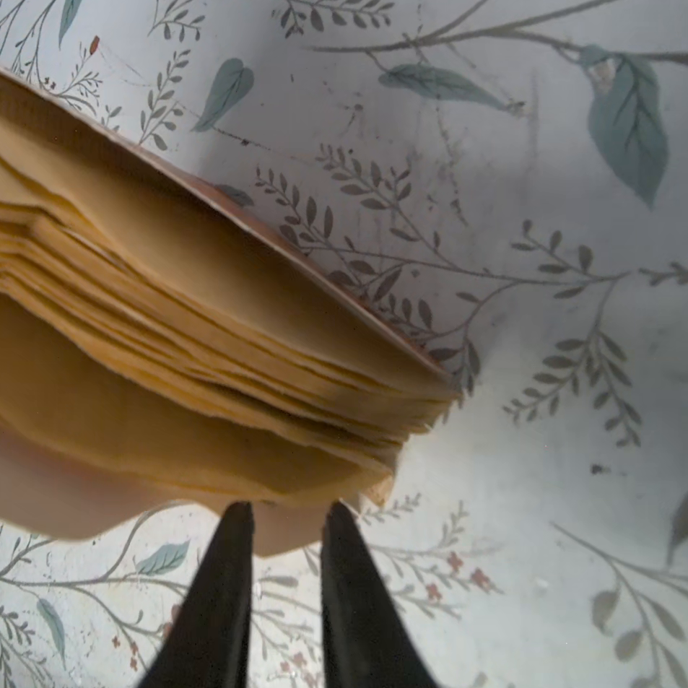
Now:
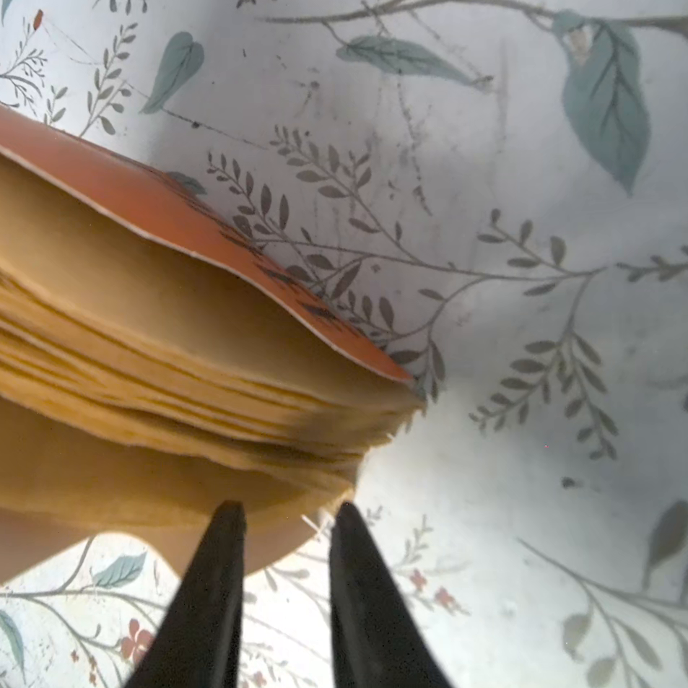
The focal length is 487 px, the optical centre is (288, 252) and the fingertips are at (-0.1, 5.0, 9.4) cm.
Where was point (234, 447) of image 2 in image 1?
[298, 424]
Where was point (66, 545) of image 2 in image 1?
[150, 506]
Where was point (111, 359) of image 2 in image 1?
[205, 336]
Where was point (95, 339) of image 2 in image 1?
[194, 318]
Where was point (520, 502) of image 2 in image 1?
[552, 487]
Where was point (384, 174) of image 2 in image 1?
[423, 188]
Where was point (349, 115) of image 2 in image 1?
[390, 135]
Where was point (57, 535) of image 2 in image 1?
[142, 495]
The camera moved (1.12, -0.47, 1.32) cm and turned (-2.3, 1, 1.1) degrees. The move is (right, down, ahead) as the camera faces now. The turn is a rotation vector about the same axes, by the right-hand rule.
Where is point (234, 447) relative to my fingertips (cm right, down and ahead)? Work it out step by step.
Same point in image 1: (298, 424)
Lens distortion: small
With the camera's turn undone = (298, 424) rotated by (2.3, -1, -1.1) degrees = (292, 402)
Parallax in x = 292 - 234 = 58 px
Pixels from centre = 292 - 288 = 4 px
Depth = (focal length × move right - pixels from centre × move ahead) / parallax = (487 × 1.12 - 4 × 1.32) / 58 = (545.44 - 5.28) / 58 = 540.16 / 58 = 9.3 cm
Right of the camera ≈ -1.0 cm
Down from the camera ≈ 3.5 cm
Offset = (right, down, depth) - fingertips = (-1.0, 3.5, 9.3) - (-0.1, 5.0, 9.4) = (-0.9, -1.5, -0.1) cm
Between the fingers? maybe
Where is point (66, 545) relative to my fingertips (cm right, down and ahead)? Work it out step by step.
Same point in image 1: (150, 506)
Lens distortion: small
With the camera's turn undone = (150, 506) rotated by (2.3, -1, -1.1) degrees = (148, 485)
Parallax in x = 148 - 66 = 82 px
Pixels from centre = 148 - 288 = -140 px
Depth = (focal length × move right - pixels from centre × move ahead) / parallax = (487 × 1.12 - (-140) × 1.32) / 82 = (545.44 - (-184.8)) / 82 = 730.24 / 82 = 8.9 cm
Right of the camera ≈ -4.1 cm
Down from the camera ≈ 5.0 cm
Offset = (right, down, depth) - fingertips = (-4.1, 5.0, 8.9) - (-0.1, 5.0, 9.4) = (-4.0, 0.0, -0.5) cm
Between the fingers? maybe
